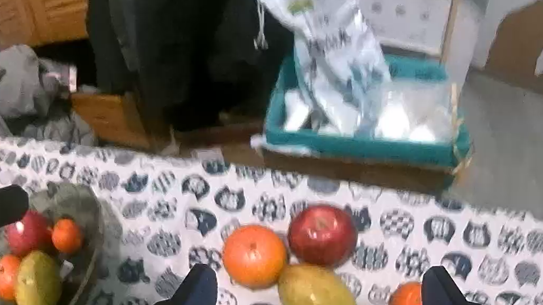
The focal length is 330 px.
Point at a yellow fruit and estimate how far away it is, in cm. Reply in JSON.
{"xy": [314, 296], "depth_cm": 27.0}
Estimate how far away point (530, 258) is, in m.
0.35
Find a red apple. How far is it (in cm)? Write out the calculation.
Pixel: (320, 235)
Edges: (288, 227), (356, 241)
Size in the image = sqrt((356 - 288)^2 + (241 - 227)^2) = 69 px
Physical size ≈ 6.9 cm
Distance = focal length * physical size / size in the image = 330 * 6.9 / 69 = 33.0 cm
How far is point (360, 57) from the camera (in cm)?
59.5
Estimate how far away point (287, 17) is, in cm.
46.7
